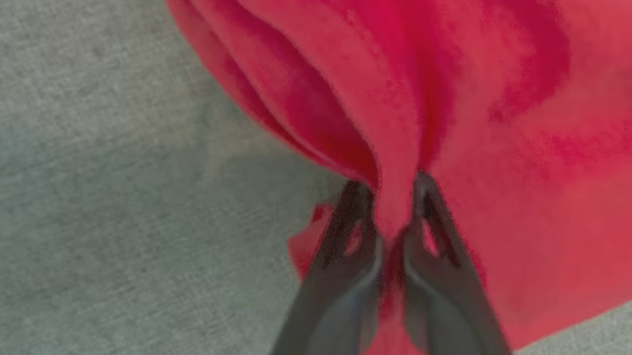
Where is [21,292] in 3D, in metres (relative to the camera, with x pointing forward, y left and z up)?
(0.138, 0.071, -0.028)

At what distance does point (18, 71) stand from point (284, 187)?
65 millimetres

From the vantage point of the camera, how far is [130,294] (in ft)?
0.47

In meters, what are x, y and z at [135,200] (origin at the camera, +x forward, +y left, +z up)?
(0.135, 0.043, -0.005)

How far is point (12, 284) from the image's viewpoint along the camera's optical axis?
13.7 cm

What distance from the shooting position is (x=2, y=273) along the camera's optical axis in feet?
0.44

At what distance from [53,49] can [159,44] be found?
22 millimetres

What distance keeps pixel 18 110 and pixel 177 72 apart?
1.38 inches

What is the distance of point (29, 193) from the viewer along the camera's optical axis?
131mm

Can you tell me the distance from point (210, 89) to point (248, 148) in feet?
0.06

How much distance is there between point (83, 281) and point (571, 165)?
132 millimetres

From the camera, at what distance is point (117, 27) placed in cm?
12.3

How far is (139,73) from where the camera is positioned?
0.416ft

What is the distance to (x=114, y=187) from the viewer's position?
0.438ft

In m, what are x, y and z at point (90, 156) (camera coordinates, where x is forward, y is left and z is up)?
(0.130, 0.052, 0.005)

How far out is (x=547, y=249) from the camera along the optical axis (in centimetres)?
15.4

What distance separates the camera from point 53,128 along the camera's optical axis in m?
0.13
